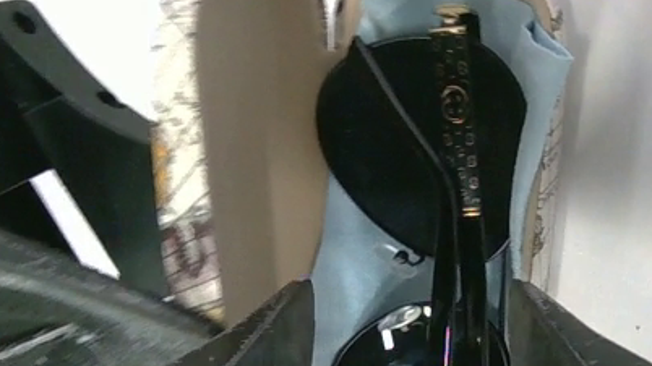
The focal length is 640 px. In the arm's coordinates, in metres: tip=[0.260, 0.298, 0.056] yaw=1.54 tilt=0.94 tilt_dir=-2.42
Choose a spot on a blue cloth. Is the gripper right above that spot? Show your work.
Blue cloth: pixel (377, 28)
Where the gripper would land: (435, 287)
Error right in the image ≈ -0.016 m
Error up in the image ≈ 0.062 m
Image right, in the arm's axes = (cos(yaw), sin(yaw)) = (cos(1.54), sin(1.54)) = (0.031, 1.000)
Image up, in the arm's axes = (-sin(yaw), cos(yaw)) = (-1.000, 0.031)
Move = error right × image right + error up × image up = -0.016 × (0.031, 1.000) + 0.062 × (-1.000, 0.031) = (-0.062, -0.014) m
Goal = tip + move = (0.260, 0.298) + (-0.062, -0.014) = (0.198, 0.284) m
Length of the move = √((-0.062)² + (-0.014)²) = 0.064 m
Lined up (within 0.02 m)? 0.064 ≥ 0.02, so no
